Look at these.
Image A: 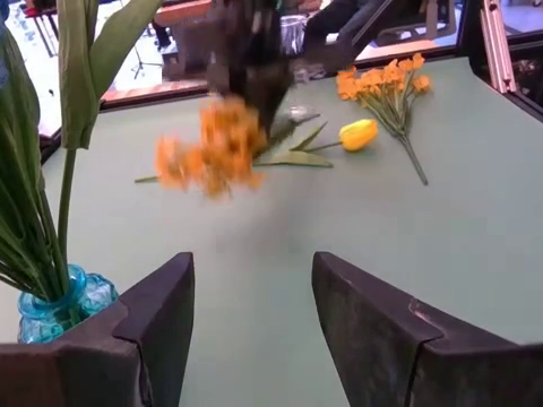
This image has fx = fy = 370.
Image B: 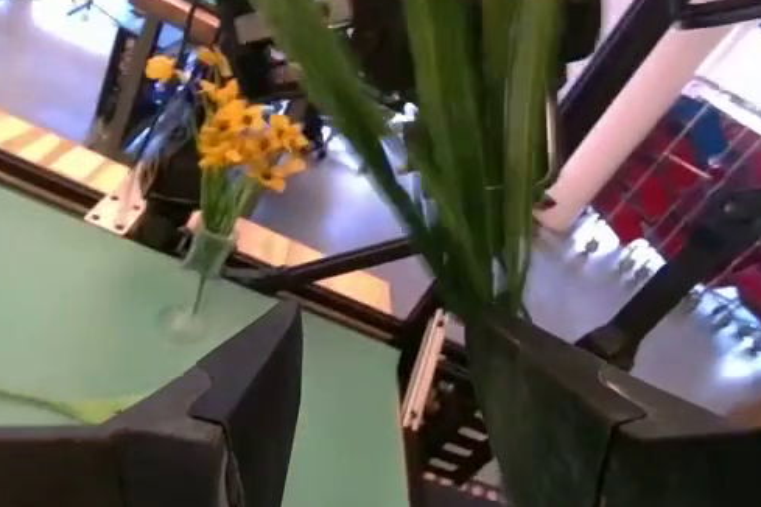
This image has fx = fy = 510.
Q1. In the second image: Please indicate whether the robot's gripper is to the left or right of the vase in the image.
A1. right

